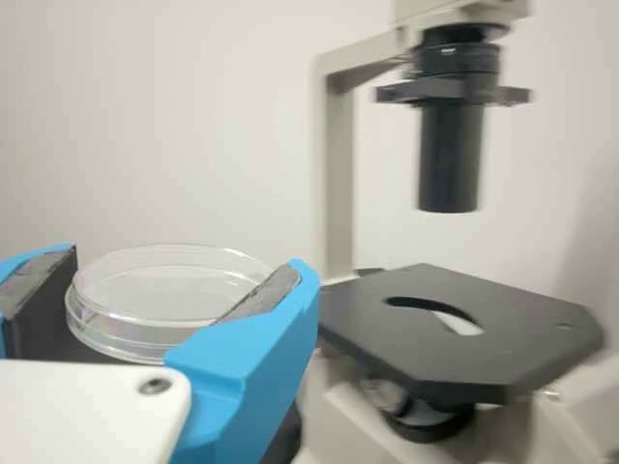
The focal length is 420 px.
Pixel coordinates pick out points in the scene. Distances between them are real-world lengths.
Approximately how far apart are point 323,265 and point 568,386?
23.4 centimetres

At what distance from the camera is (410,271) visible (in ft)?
1.35

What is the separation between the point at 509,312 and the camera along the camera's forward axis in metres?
0.31

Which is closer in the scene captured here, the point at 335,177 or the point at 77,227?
the point at 335,177

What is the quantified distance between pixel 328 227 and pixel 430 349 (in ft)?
0.60

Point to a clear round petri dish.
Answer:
[164, 289]

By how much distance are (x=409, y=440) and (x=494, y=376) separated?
3.96 inches

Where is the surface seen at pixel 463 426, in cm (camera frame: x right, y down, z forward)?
(10.3, 13.2, 28.6)

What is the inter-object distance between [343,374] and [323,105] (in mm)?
243

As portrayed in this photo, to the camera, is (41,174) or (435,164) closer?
(435,164)

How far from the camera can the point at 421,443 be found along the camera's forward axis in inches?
11.44

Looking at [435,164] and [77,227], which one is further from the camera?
[77,227]

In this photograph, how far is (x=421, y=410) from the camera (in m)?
0.30

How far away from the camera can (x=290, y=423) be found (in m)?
0.44

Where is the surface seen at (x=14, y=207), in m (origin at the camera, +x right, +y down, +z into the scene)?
(-0.673, -0.054, 0.972)

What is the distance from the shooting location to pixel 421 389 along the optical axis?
0.739ft

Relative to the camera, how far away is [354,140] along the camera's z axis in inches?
16.03

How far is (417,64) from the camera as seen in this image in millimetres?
277

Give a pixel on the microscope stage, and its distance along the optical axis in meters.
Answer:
[454, 329], 0.290 meters
